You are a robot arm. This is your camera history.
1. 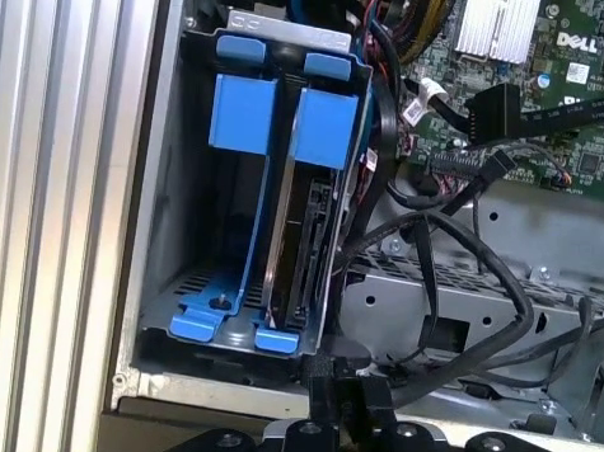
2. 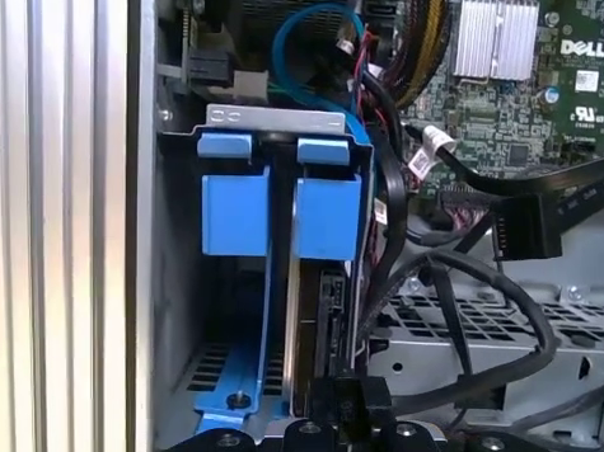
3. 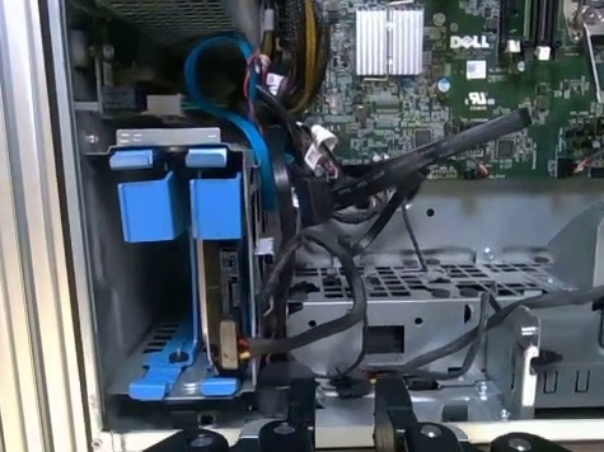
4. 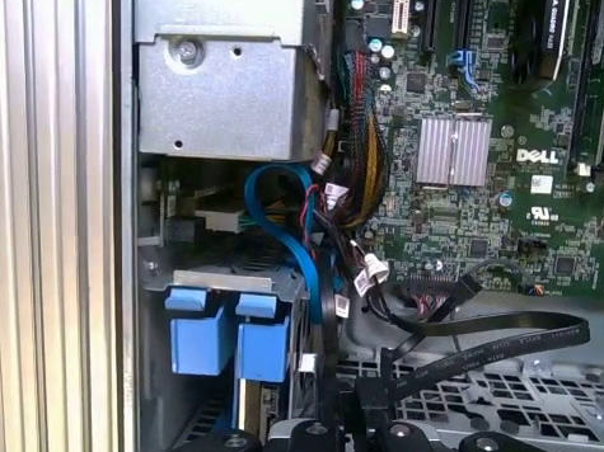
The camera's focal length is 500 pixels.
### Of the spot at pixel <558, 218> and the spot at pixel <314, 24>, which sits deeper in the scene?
The spot at pixel <558, 218>.

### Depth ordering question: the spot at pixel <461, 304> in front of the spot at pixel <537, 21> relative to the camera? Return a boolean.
False

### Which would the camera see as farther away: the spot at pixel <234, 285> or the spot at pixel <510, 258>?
The spot at pixel <510, 258>.

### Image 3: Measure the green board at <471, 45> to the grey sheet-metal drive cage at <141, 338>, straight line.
28.1 cm.

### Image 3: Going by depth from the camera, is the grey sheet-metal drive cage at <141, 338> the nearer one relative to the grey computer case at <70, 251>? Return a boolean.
False

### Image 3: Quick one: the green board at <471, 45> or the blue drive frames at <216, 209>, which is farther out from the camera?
The green board.

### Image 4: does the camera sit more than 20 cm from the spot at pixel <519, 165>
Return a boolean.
True

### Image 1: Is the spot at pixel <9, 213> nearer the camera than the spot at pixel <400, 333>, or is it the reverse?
The spot at pixel <400, 333>.

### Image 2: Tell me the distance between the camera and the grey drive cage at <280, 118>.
16.0 cm.

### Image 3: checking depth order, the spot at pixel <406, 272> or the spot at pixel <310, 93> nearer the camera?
The spot at pixel <310, 93>.

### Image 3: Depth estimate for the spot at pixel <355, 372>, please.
27.5 cm.

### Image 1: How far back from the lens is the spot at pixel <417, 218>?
27.2 cm.

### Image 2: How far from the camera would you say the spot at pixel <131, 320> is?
15.6 cm.

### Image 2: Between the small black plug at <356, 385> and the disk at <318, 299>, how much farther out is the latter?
2.6 cm.

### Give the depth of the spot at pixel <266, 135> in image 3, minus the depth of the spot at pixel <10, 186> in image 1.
-6.3 cm.

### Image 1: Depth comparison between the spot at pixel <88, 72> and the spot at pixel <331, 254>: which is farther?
The spot at pixel <88, 72>.

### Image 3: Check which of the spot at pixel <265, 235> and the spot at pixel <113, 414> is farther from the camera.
The spot at pixel <265, 235>.

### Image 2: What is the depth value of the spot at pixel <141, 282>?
15.4 cm.

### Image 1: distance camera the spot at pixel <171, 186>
20.9 cm.

